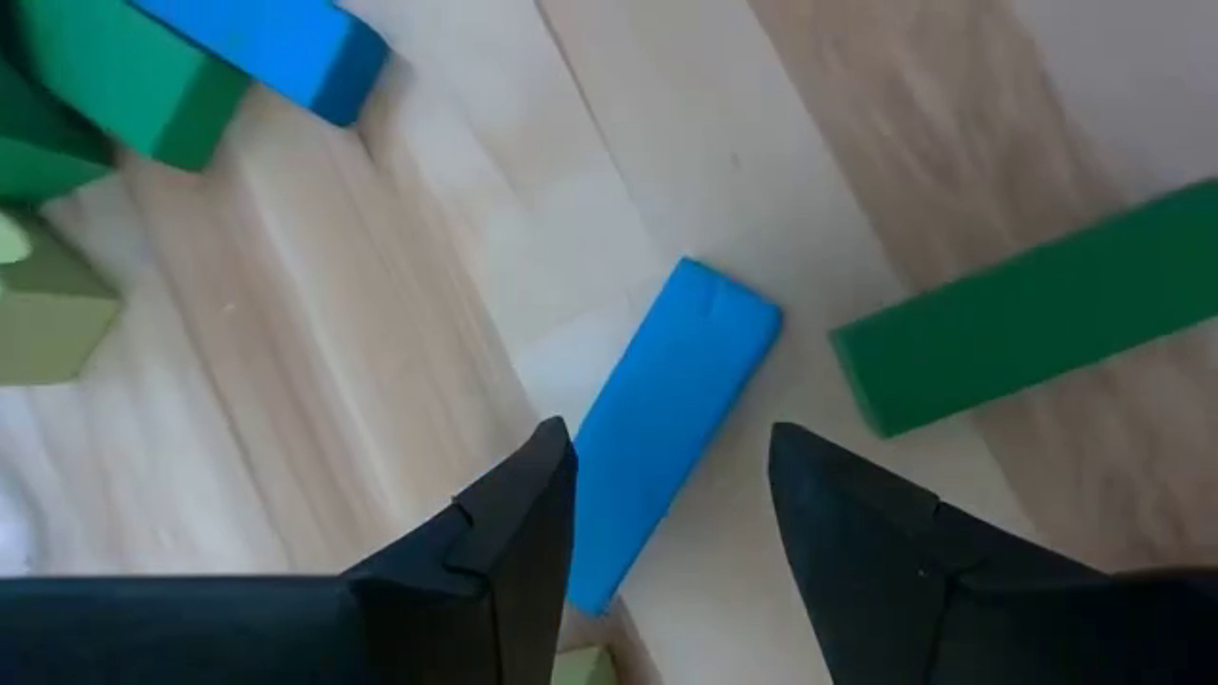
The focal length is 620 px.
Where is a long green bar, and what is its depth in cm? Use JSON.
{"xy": [1038, 328], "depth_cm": 11.6}
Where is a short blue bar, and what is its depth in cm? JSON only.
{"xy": [670, 423], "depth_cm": 13.3}
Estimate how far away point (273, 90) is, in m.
0.16
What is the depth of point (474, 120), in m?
0.15
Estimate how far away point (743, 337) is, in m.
0.13
